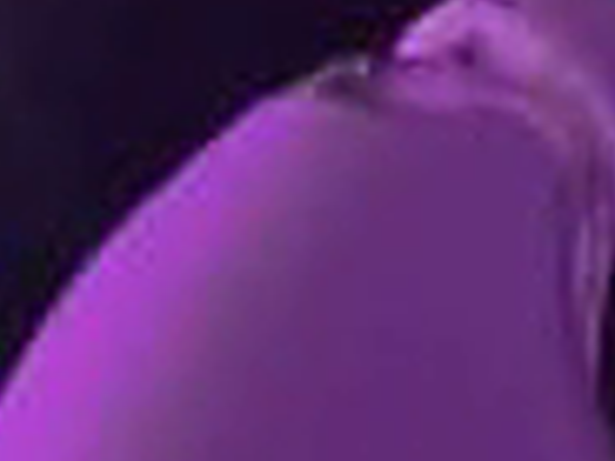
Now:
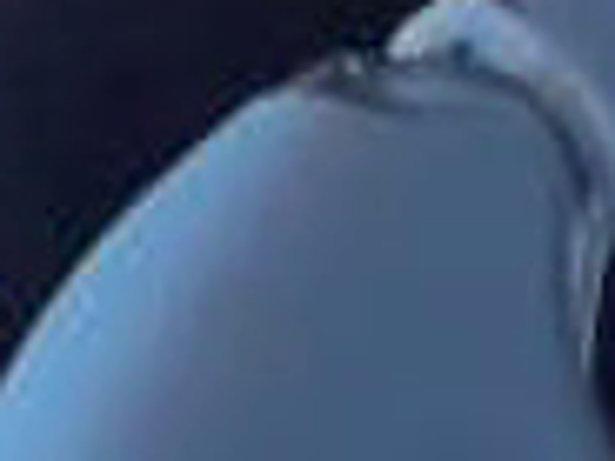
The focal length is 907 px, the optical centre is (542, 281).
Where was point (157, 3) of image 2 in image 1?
out of view
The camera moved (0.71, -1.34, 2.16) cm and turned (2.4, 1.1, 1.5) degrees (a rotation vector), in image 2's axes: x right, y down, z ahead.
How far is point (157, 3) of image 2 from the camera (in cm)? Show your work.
Match in image 1: out of view, so can't triangulate
Depth by eye ≈ 102.0 cm
